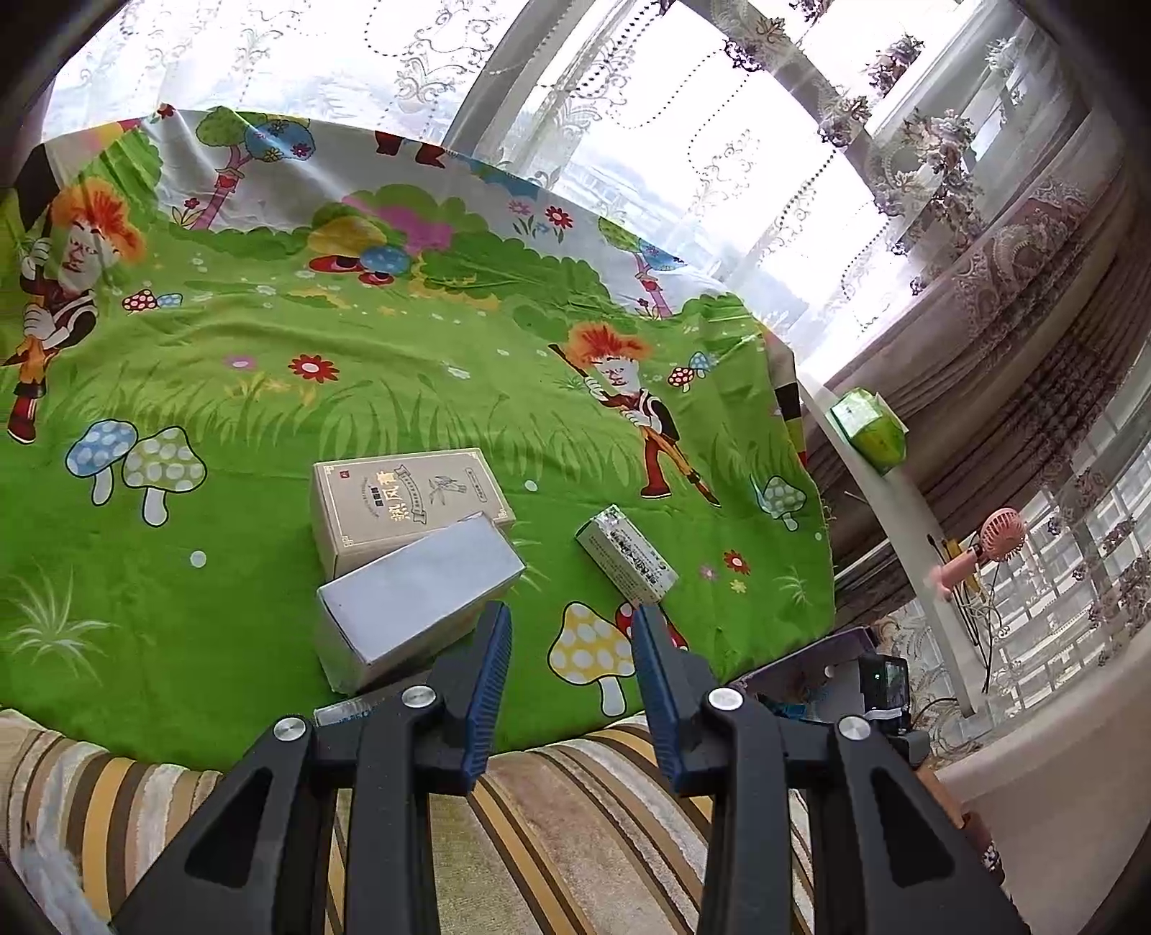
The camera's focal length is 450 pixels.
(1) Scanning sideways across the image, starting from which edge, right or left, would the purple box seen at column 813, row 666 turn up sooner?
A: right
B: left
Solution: A: right
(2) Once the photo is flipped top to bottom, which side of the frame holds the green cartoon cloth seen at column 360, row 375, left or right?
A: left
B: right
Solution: A: left
